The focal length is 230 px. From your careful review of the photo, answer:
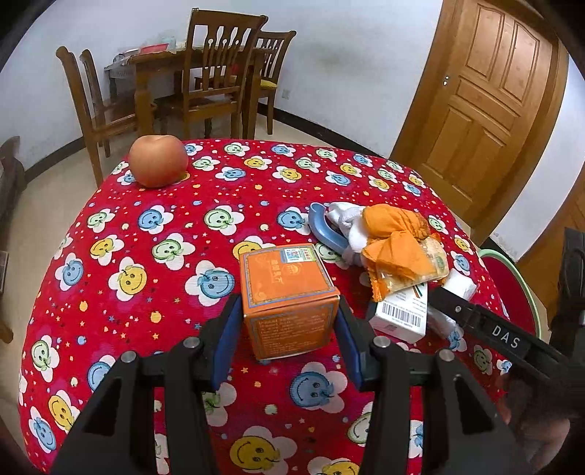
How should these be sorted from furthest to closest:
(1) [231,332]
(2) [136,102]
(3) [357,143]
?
1. (3) [357,143]
2. (2) [136,102]
3. (1) [231,332]

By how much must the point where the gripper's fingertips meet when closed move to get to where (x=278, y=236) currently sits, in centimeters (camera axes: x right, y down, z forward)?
(-1.0, -3.9, 8.0)

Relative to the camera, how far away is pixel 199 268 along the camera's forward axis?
0.171m

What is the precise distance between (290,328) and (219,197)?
0.178m

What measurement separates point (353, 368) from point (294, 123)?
2166mm

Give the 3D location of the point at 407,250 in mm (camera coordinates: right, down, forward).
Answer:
(81, 6, 140)

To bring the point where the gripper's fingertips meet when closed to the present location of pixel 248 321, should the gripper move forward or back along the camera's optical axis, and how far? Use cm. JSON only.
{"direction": "back", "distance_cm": 3.9}

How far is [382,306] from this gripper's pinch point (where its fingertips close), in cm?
7.4

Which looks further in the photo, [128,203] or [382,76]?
[382,76]

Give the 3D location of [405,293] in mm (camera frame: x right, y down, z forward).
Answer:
(95, 43, 164)

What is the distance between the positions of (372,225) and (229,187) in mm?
167

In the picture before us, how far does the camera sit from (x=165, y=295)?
0.149m

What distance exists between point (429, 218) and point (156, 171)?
0.369 meters

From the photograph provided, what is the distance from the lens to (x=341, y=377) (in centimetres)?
13.1

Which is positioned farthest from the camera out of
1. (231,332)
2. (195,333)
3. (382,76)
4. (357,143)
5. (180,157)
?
(357,143)

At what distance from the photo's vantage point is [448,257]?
0.234 metres

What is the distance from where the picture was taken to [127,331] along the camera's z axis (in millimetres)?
122

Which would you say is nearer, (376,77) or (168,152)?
(168,152)

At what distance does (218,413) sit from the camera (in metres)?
0.102

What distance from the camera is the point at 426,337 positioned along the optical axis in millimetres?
159

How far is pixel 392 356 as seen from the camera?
0.064 m

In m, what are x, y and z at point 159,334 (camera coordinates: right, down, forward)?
(-0.091, 0.065, 0.128)

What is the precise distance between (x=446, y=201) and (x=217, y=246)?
74.99 inches

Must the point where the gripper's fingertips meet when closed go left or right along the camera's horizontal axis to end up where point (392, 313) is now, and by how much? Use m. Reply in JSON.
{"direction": "right", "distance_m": 0.077}

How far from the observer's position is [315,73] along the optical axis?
1.495 m

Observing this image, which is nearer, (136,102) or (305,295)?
(305,295)

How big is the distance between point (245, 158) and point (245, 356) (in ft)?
0.865
